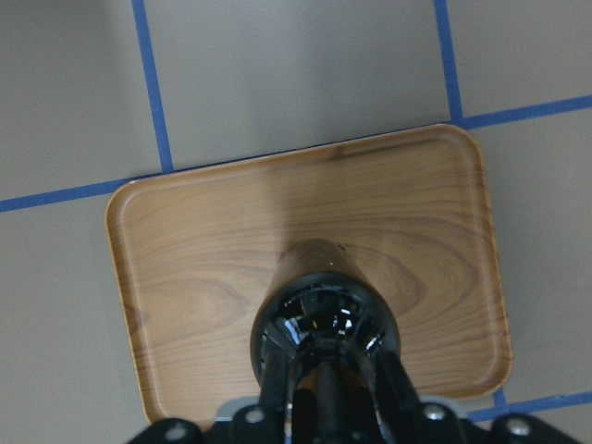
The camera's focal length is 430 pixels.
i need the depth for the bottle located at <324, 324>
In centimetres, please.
17 cm.

